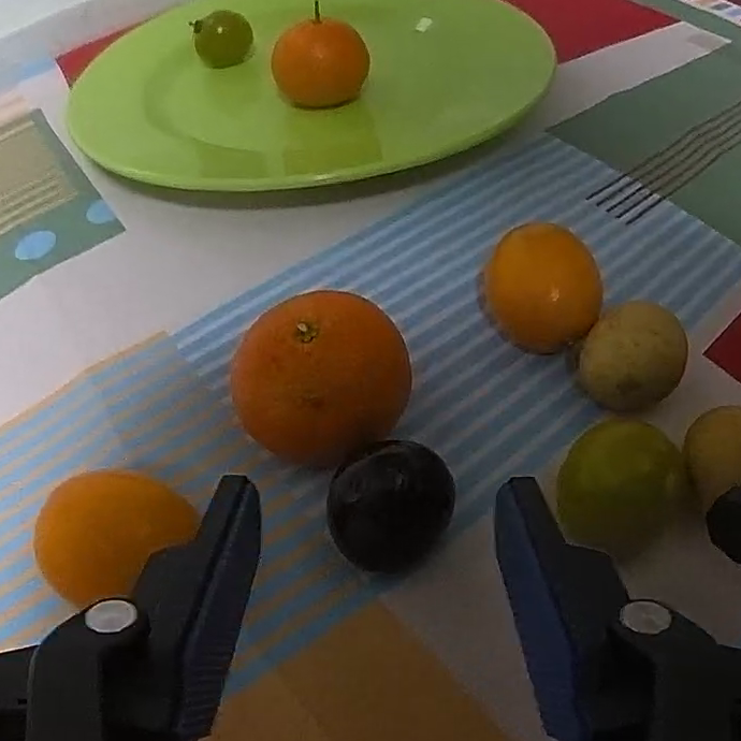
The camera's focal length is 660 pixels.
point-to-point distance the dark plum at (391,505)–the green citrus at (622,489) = 1.8 inches.
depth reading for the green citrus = 4.8 inches.
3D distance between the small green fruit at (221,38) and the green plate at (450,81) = 4.3 inches.
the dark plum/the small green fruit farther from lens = The small green fruit.
